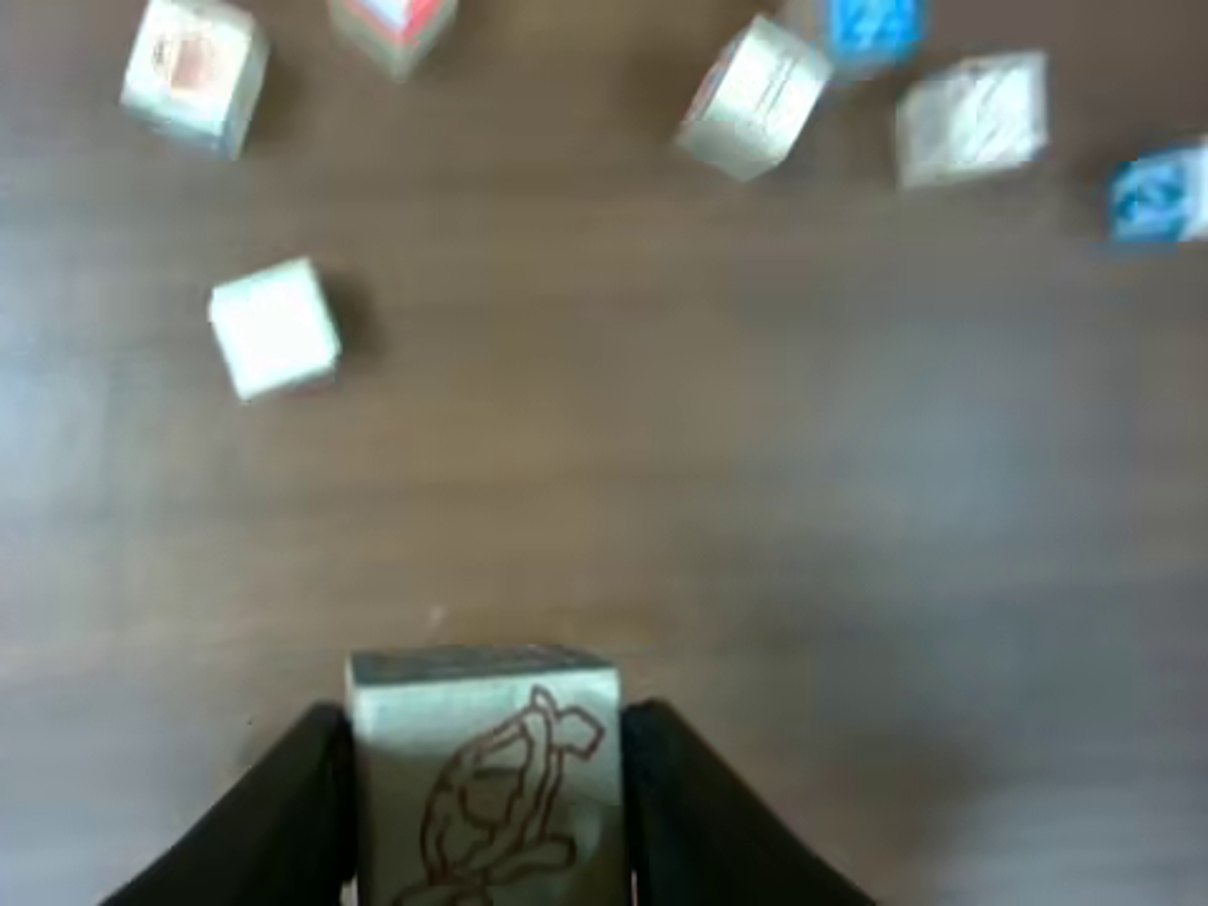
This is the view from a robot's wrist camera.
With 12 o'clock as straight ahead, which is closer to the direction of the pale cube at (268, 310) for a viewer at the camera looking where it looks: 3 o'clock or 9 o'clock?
9 o'clock
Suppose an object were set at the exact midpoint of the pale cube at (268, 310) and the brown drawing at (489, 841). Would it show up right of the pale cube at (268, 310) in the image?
yes
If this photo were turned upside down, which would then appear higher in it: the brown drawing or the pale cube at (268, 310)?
the brown drawing
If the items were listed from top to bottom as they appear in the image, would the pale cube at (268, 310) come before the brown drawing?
yes
